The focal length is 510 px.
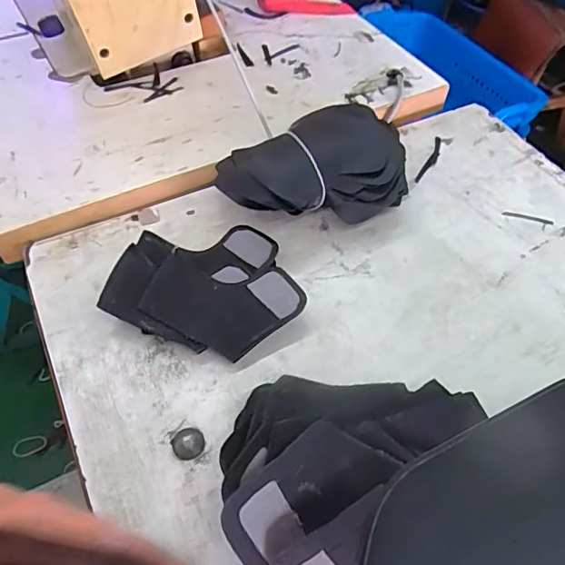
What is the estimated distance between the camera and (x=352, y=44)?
70.8cm

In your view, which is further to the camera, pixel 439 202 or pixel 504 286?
pixel 439 202

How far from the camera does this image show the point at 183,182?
0.534 meters

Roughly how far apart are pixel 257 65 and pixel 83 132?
240 millimetres

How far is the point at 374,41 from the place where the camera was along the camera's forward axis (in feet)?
2.355

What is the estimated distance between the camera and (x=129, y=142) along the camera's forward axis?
55.5 centimetres

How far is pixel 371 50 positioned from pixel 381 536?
66.7cm

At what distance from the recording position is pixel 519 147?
605mm

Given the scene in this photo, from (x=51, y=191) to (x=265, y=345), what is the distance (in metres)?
0.270

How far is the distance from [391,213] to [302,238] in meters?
0.101

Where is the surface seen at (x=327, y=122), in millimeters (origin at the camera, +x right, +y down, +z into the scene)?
(48, -170, 545)

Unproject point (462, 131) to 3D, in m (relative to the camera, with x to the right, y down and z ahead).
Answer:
(0.218, -0.183, 0.620)

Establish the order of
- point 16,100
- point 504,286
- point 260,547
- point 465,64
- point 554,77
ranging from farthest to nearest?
1. point 554,77
2. point 465,64
3. point 16,100
4. point 504,286
5. point 260,547

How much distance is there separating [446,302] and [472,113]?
0.997ft

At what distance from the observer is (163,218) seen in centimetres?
51.8

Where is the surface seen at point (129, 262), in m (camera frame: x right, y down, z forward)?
(-0.131, -0.017, 0.440)

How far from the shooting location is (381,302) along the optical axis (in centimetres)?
46.1

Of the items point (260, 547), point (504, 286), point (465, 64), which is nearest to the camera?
point (260, 547)

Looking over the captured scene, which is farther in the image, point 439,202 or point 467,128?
point 467,128

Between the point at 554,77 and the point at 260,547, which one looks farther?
the point at 554,77

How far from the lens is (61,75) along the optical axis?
0.634 m

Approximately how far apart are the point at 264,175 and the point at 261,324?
0.145m

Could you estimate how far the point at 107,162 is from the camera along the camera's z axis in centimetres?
53.7
